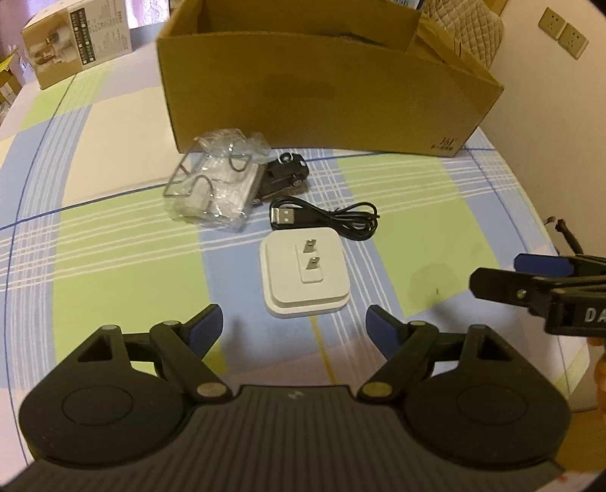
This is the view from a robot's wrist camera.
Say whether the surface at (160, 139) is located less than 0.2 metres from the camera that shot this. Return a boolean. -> False
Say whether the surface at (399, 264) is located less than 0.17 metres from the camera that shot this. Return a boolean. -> False
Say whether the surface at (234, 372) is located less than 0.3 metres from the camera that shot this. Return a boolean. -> True
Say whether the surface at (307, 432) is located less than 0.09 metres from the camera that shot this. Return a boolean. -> True
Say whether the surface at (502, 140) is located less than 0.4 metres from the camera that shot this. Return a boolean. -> False
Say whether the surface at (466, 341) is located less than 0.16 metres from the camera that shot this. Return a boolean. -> True
